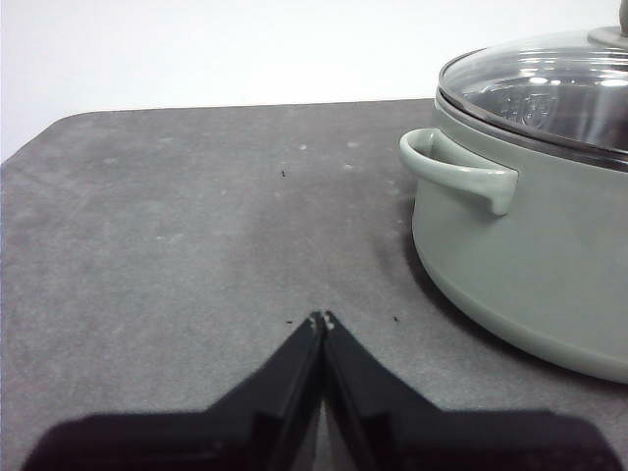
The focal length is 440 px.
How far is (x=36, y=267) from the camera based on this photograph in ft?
1.193

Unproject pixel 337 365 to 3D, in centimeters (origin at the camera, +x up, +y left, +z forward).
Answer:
(-2.8, -0.3, 9.6)

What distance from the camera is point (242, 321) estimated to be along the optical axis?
0.307 meters

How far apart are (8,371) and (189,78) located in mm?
562

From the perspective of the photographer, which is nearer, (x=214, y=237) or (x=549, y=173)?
(x=549, y=173)

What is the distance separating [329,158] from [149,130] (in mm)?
286

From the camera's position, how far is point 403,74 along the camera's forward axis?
2.501ft

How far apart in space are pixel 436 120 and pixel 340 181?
0.226 meters

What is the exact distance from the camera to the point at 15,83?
0.684 m

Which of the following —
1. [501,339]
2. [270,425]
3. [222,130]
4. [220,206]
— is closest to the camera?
[270,425]

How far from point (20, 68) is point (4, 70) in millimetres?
23

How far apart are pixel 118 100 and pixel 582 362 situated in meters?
0.731

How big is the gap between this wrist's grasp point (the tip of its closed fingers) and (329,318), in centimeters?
0.4

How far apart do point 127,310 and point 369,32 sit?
0.590m

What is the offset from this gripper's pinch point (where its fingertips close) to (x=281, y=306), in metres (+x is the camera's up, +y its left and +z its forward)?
(-0.024, 0.029, 0.187)

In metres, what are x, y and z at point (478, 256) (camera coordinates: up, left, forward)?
(-0.012, -0.089, 0.253)

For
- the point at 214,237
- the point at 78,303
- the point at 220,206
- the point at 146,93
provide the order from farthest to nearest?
the point at 146,93
the point at 220,206
the point at 214,237
the point at 78,303

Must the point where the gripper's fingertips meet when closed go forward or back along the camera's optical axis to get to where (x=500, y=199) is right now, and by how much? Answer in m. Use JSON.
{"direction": "forward", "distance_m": 0.091}

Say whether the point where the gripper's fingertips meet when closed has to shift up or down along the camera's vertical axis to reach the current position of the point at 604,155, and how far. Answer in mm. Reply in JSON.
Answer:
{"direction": "up", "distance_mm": 61}

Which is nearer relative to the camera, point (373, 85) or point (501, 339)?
point (501, 339)

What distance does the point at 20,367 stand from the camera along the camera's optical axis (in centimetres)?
27.6

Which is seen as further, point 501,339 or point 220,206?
point 220,206

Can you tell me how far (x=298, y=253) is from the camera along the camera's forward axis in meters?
0.375

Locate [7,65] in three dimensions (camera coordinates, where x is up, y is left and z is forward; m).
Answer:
(0.258, 0.473, 0.670)

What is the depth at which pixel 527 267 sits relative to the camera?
0.232 metres

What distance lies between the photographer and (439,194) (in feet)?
0.885

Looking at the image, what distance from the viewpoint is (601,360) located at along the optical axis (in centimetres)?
23.0
